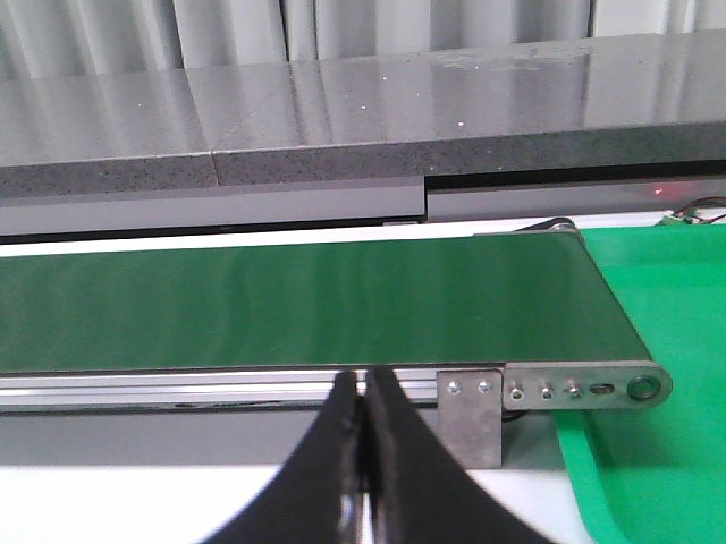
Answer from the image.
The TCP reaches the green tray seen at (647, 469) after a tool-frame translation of 15.3 centimetres right, 14.2 centimetres down and 14.3 centimetres forward.
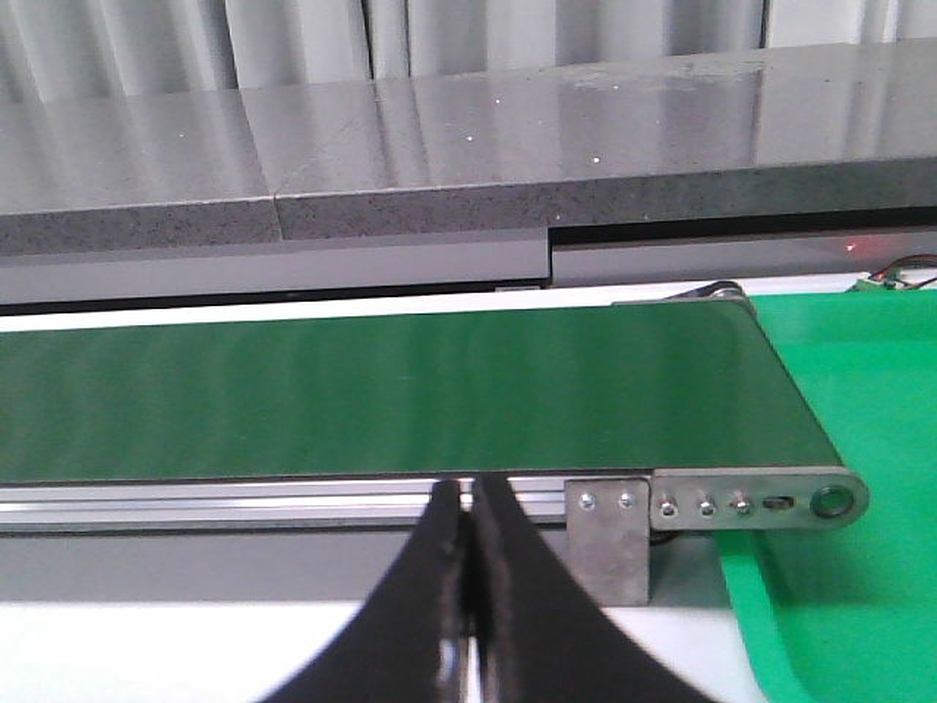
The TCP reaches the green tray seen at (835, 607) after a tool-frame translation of 15.3 centimetres right, 14.2 centimetres down and 14.3 centimetres forward.
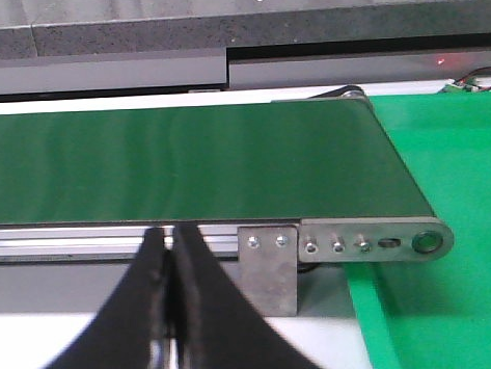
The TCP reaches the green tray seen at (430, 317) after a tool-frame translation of 15.3 centimetres right, 14.2 centimetres down and 14.3 centimetres forward.
